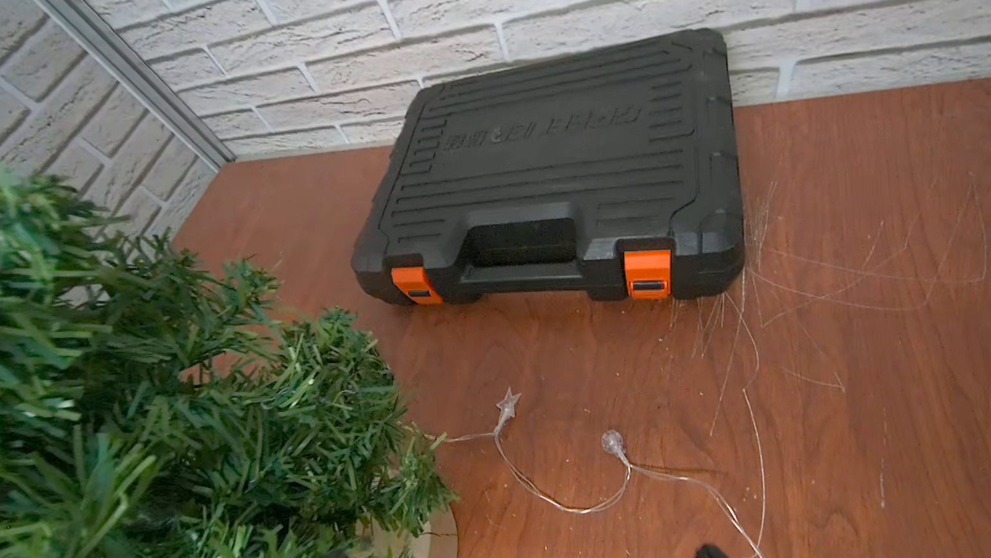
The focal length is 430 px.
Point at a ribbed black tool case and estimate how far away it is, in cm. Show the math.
Location: (564, 169)
Edges: (375, 197), (736, 159)
Size in the image = √((736 - 375)² + (197 - 159)²) = 363 px
Physical size ≈ 34.2 cm
Depth = focal length · physical size / size in the image = 430 · 34.2 / 363 = 40.5 cm
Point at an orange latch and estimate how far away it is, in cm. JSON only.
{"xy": [649, 266], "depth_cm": 33.8}
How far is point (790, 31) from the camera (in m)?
0.42
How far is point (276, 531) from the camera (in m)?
0.17
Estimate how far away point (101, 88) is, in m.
0.65
